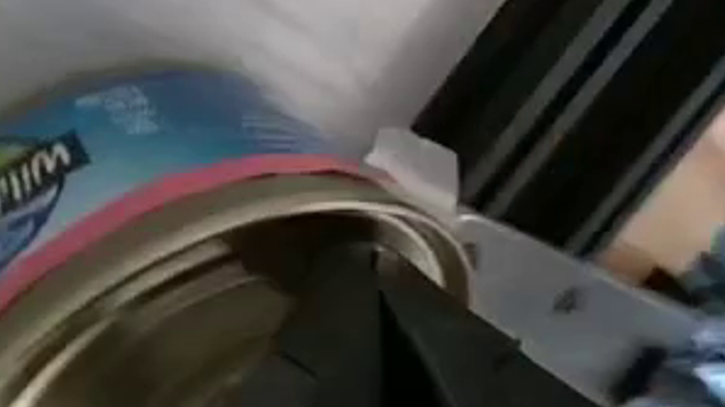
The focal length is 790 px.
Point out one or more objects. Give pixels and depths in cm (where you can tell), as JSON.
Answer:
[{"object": "blue-and-pink labelled can", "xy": [86, 257], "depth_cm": 9.2}, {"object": "black rail", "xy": [648, 20]}]

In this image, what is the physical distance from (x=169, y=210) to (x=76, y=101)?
0.029m

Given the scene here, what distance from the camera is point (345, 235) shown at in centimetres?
10.9

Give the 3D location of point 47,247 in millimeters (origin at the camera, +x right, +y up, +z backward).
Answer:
(-39, -5, -95)

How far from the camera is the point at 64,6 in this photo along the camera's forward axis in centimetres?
10.6

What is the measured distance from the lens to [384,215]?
4.34 inches

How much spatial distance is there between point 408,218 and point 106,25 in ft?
0.172

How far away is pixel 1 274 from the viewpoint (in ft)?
0.314

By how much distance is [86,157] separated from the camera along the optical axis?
0.102 meters

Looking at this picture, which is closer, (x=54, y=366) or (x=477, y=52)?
(x=54, y=366)

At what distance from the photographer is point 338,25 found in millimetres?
135

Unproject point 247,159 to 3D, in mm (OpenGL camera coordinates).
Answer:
(-15, 6, -103)

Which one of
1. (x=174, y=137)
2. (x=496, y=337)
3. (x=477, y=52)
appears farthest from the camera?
(x=477, y=52)

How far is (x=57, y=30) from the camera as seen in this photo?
0.351ft

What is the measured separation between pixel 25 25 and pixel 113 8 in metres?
0.013

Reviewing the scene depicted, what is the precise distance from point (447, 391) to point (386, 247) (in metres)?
0.046

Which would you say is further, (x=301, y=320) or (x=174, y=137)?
(x=174, y=137)

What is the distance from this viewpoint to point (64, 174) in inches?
3.97
